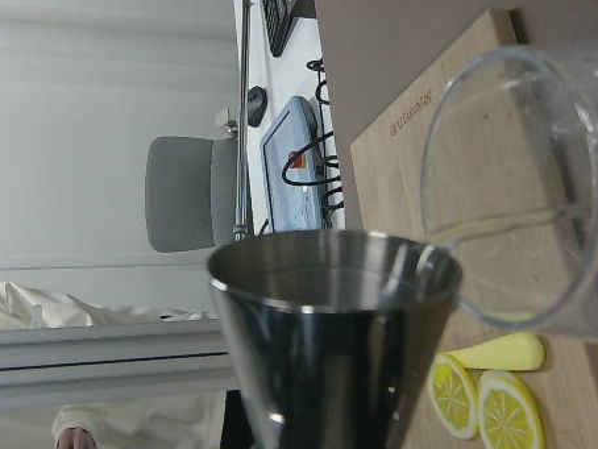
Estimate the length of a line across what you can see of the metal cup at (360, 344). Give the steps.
Real span ~ 6.5 cm
Edge pixels: (228, 344), (436, 344)
Apparent span = 436 - 228 = 208 px
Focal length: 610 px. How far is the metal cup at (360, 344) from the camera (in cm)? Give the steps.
Depth = focal length * real span / apparent span = 610 * 6.5 / 208 = 19.1 cm
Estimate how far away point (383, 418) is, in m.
0.184
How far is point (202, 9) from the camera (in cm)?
254.8
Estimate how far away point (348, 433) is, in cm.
18.3
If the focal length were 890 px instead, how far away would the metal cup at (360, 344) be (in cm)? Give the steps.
Depth = focal length * real span / apparent span = 890 * 6.5 / 208 = 27.8 cm
